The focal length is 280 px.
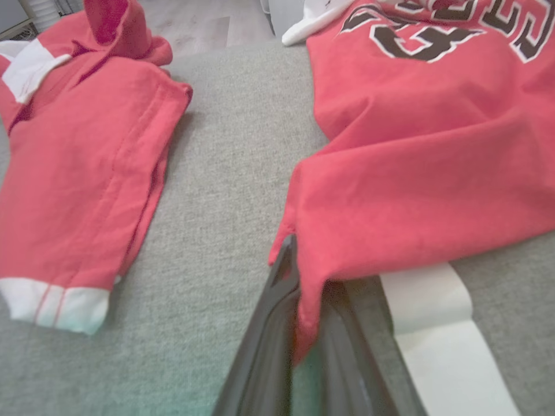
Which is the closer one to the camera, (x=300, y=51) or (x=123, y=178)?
(x=123, y=178)

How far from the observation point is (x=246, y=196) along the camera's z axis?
12.8 centimetres

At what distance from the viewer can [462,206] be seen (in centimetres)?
8.9

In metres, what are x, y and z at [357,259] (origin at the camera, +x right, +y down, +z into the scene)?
(0.023, 0.015, 0.078)

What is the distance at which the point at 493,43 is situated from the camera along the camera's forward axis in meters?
0.151

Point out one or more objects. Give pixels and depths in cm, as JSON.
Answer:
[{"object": "cloth", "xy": [453, 174], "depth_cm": 8.9}]

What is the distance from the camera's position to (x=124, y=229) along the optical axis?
0.120 meters

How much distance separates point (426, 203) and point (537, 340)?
52 mm

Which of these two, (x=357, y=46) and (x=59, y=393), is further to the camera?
(x=357, y=46)

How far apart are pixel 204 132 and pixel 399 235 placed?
12.6 centimetres

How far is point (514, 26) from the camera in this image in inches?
6.47

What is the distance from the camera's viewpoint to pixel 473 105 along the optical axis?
10.3 centimetres

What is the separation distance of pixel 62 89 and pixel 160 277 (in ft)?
0.527

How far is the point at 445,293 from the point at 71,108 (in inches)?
7.33

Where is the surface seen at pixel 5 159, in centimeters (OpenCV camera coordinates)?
(-17.9, -3.2, 19.5)

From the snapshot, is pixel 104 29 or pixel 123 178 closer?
pixel 123 178

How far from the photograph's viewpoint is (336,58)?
157 mm

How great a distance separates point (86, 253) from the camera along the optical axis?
0.105m
